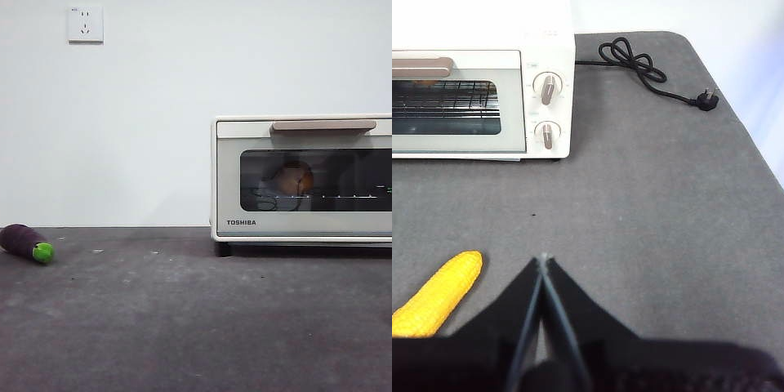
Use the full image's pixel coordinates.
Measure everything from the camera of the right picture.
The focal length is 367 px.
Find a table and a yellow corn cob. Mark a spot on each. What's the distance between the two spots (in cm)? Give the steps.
Table: pixel (645, 205), depth ≈ 53.1 cm
Yellow corn cob: pixel (437, 297), depth ≈ 39.5 cm
Difference across the image ≈ 27.6 cm
Depth difference = 53.1 − 39.5 = 13.6 cm
Distance = √(difference across the image² + depth difference²) = √(27.6² + 13.6²) = 30.8 cm
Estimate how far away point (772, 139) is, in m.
1.13
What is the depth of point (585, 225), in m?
0.51
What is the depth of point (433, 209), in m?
0.52
